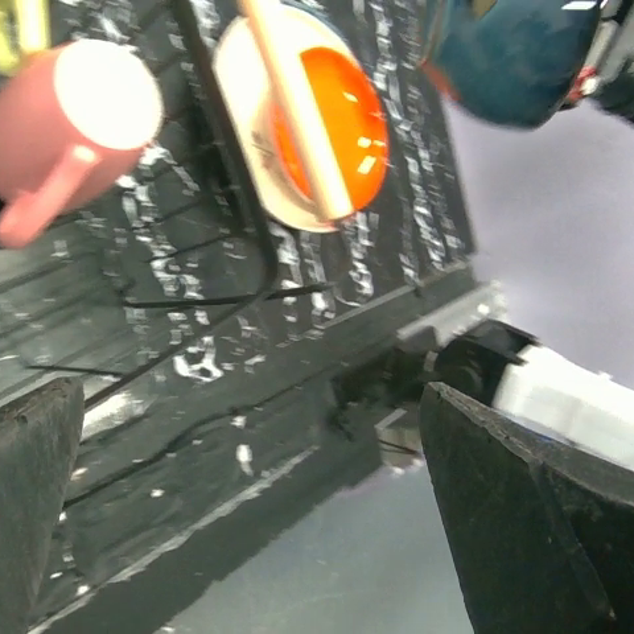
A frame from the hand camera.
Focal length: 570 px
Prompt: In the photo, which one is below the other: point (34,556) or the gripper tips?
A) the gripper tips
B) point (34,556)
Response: B)

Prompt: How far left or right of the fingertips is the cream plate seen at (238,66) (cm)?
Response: 1.5 centimeters left.

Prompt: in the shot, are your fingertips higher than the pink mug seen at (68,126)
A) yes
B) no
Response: B)

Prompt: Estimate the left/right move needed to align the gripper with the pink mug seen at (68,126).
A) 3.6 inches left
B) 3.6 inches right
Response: A)

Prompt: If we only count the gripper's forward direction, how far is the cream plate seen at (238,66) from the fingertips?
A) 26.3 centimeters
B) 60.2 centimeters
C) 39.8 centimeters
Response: C)

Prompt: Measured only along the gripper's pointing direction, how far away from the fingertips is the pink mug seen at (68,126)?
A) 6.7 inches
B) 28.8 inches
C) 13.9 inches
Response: A)

